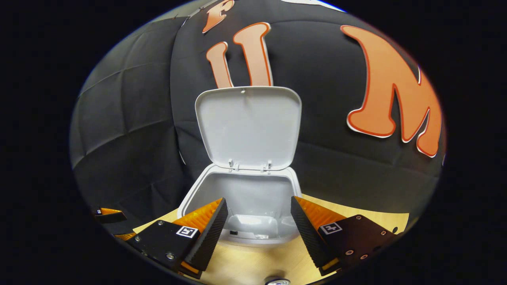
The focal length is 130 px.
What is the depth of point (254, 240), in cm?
12.6
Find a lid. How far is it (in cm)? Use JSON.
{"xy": [248, 115], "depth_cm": 21.4}
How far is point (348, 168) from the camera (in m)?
0.29
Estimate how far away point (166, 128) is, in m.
0.60
